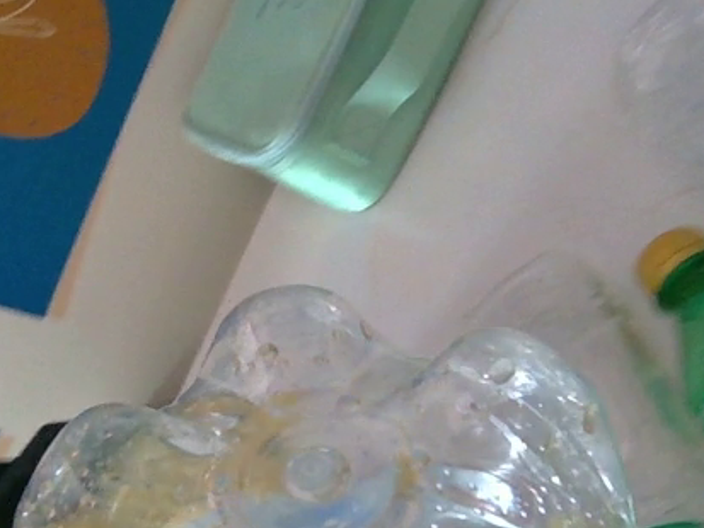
Input: Okay, the point at column 292, row 132 versus the point at column 128, row 140: which one's closer to the camera?
Output: The point at column 292, row 132.
Input: Range to the point at column 201, row 288?
Output: 66.6 cm.
Input: Which object lies further away from the lens, the point at column 265, row 213 or the point at column 616, row 246?
Output: The point at column 265, row 213.
